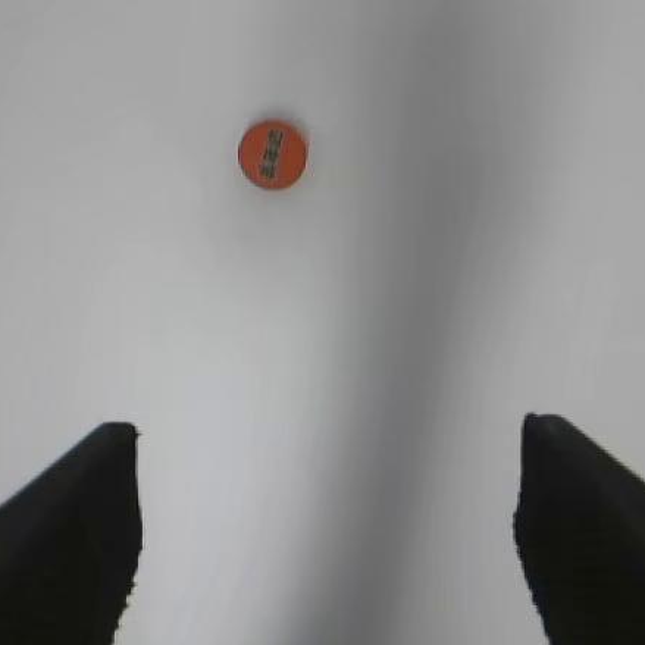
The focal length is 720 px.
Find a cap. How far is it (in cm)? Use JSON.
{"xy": [272, 155], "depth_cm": 30.1}
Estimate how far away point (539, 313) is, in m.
0.332
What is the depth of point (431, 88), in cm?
31.4
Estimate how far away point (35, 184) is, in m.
0.311
